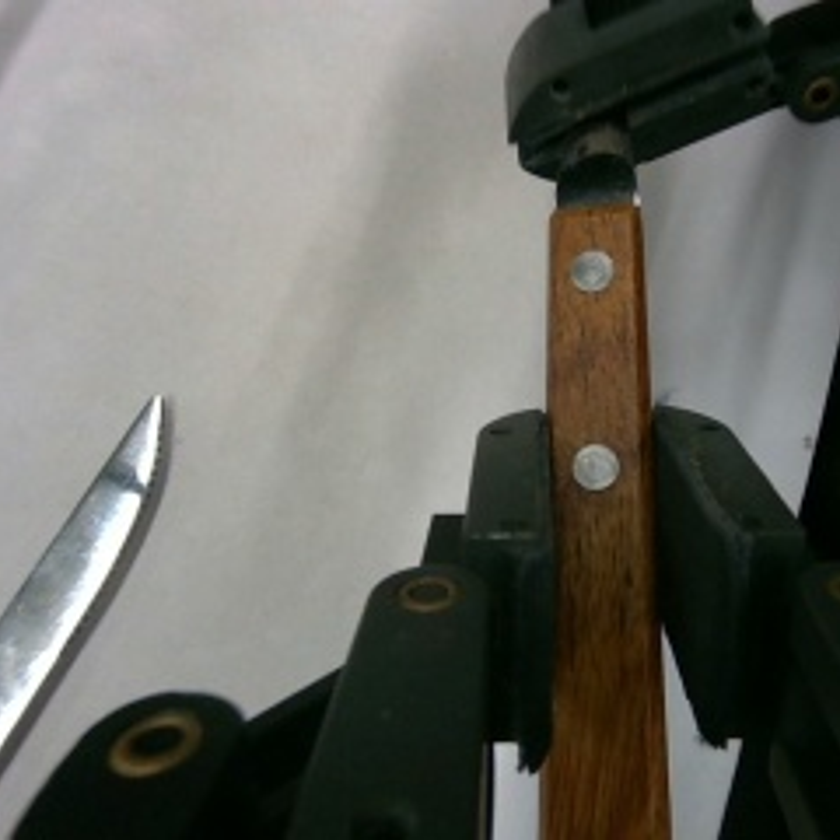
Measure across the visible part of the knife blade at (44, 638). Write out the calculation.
Real size ~ 1.7 cm
Endpoints: (4, 613), (72, 656)
Apparent size = sqrt((72 - 4)**2 + (656 - 613)**2) = 80 px
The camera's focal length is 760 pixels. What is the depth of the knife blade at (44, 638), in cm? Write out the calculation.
Depth = focal length * real size / apparent size = 760 * 1.7 / 80 = 16.1 cm
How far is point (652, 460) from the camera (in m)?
0.087
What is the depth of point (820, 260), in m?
0.202
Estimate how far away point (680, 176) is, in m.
0.202
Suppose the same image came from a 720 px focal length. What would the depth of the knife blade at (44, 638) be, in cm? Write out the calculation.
Depth = focal length * real size / apparent size = 720 * 1.7 / 80 = 15.3 cm
